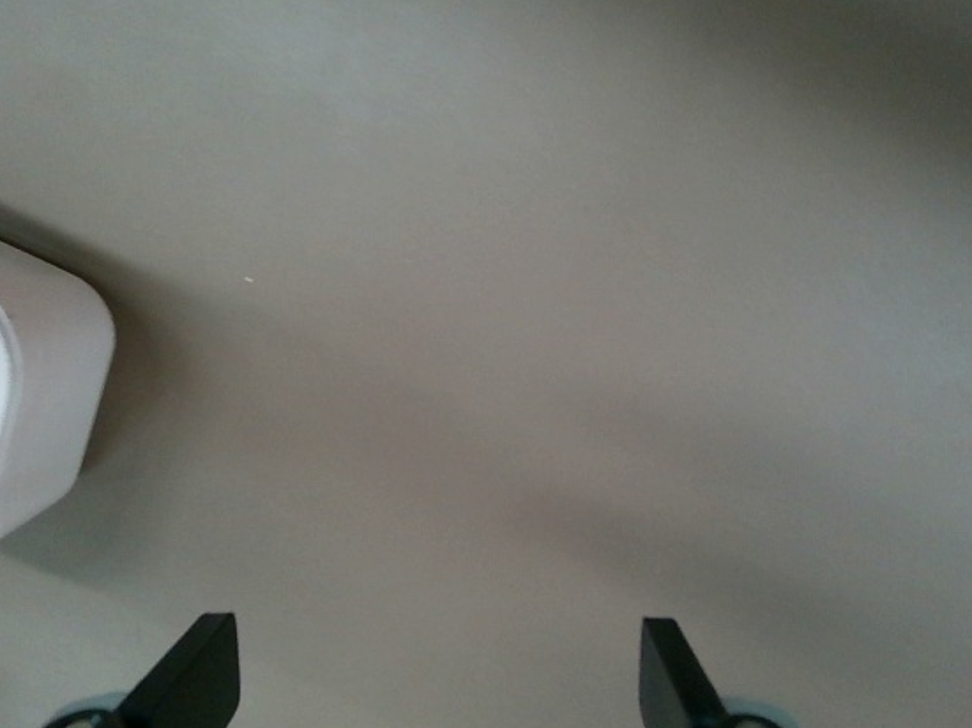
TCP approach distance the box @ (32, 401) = 25.4 cm
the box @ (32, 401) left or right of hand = left
